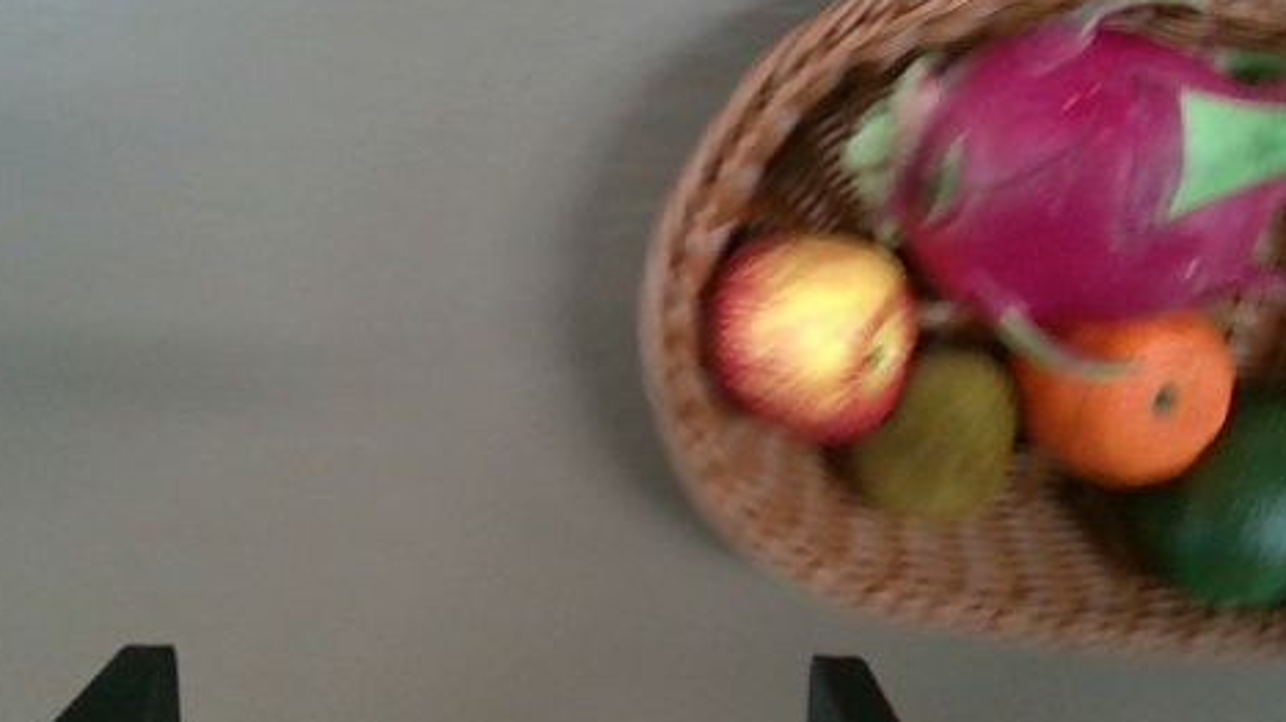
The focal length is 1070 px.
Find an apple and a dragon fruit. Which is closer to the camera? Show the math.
Apple: at (813, 321), depth ≈ 35.5 cm
Dragon fruit: at (1083, 169), depth ≈ 30.7 cm
Compare the depths: 30.7 < 35.5
Closer to the camera: dragon fruit
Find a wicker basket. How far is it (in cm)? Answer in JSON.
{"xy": [1039, 569], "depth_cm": 41.2}
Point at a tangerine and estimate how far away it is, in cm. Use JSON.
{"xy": [1133, 425], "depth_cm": 36.2}
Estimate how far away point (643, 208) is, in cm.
42.2
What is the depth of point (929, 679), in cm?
47.6
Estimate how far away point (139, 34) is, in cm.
40.0
